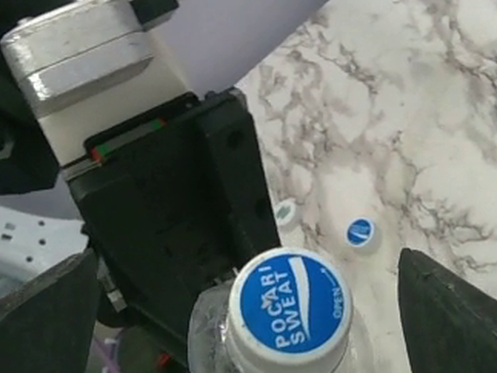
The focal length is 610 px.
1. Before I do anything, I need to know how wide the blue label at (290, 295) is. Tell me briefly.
Just about 2.4 cm.
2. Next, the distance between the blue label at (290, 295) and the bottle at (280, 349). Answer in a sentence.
I get 1.2 cm.
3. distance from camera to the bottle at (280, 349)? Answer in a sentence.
Its depth is about 13.5 cm.
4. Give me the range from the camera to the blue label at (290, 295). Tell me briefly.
Looks like 14.0 cm.
